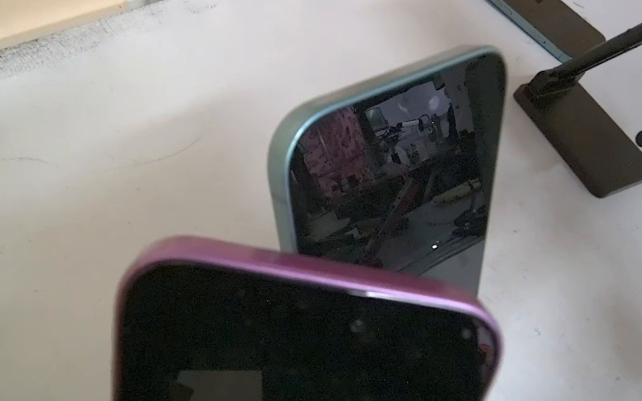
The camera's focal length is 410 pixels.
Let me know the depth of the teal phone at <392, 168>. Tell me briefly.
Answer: The distance between the lens and the teal phone at <392, 168> is 0.099 metres.
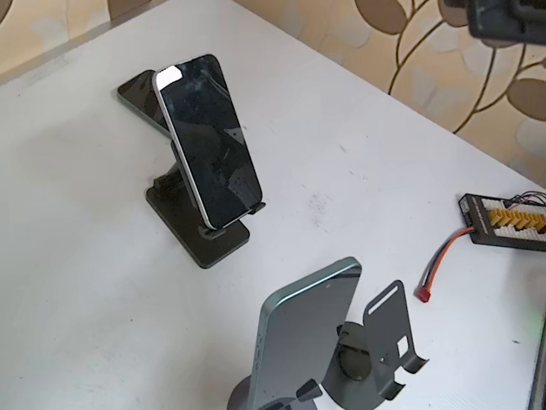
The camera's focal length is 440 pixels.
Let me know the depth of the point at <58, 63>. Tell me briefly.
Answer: The distance between the lens and the point at <58, 63> is 0.584 metres.
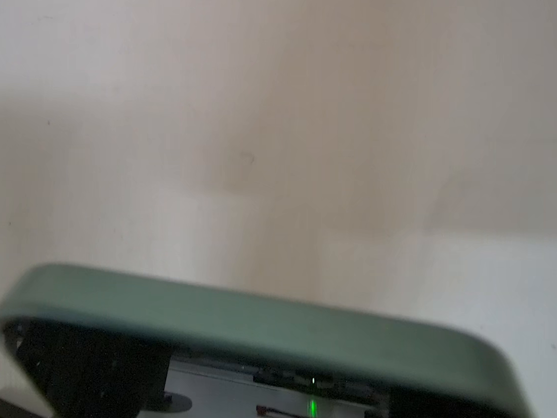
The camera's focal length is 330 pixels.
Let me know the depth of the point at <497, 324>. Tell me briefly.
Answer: The distance between the lens and the point at <497, 324> is 0.148 metres.
